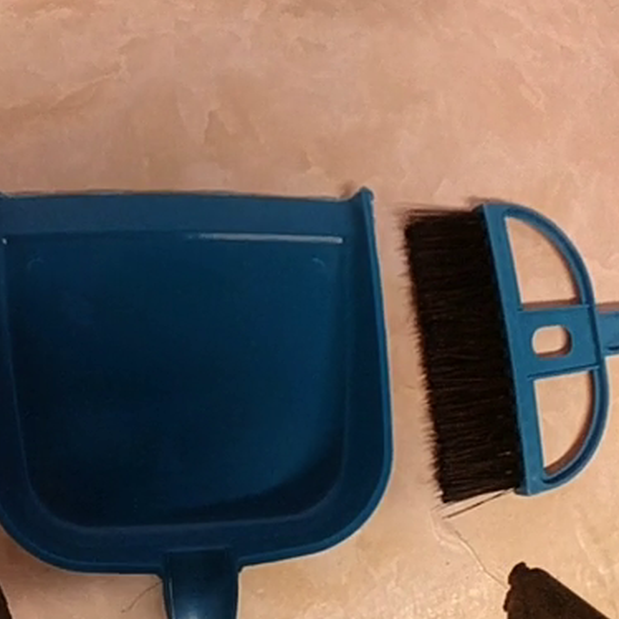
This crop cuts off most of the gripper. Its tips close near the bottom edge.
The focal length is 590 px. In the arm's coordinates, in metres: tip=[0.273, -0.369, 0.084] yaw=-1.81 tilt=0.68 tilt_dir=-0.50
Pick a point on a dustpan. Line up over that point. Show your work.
Dustpan: pixel (182, 414)
Spot straight below the gripper: (213, 551)
Error right in the image ≈ -0.007 m
Error up in the image ≈ 0.040 m
Image right, in the arm's axes = (cos(yaw), sin(yaw)) = (cos(-1.81), sin(-1.81)) = (-0.237, -0.972)
Image up, in the arm's axes = (-sin(yaw), cos(yaw)) = (0.972, -0.237)
Move = error right * image right + error up * image up = -0.007 * (-0.237, -0.972) + 0.040 * (0.972, -0.237) = (0.041, -0.003) m
New position = tip + move = (0.273, -0.369) + (0.041, -0.003) = (0.314, -0.372) m
Length of the move = sqrt(0.041^2 + (-0.003)^2) = 0.041 m
Lined up before moving (within 0.02 m)? 0.041 >= 0.02, so no
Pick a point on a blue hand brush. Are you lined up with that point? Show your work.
Blue hand brush: pixel (480, 361)
Spot straight below the gripper: (213, 551)
Error right in the image ≈ 0.097 m
Error up in the image ≈ 0.055 m
Image right, in the arm's axes = (cos(yaw), sin(yaw)) = (cos(-1.81), sin(-1.81)) = (-0.237, -0.972)
Image up, in the arm's axes = (-sin(yaw), cos(yaw)) = (0.972, -0.237)
Move = error right * image right + error up * image up = 0.097 * (-0.237, -0.972) + 0.055 * (0.972, -0.237) = (0.030, -0.107) m
New position = tip + move = (0.273, -0.369) + (0.030, -0.107) = (0.303, -0.476) m
Length of the move = sqrt(0.030^2 + (-0.107)^2) = 0.111 m
Lined up (within 0.02 m)? 0.111 >= 0.02, so no
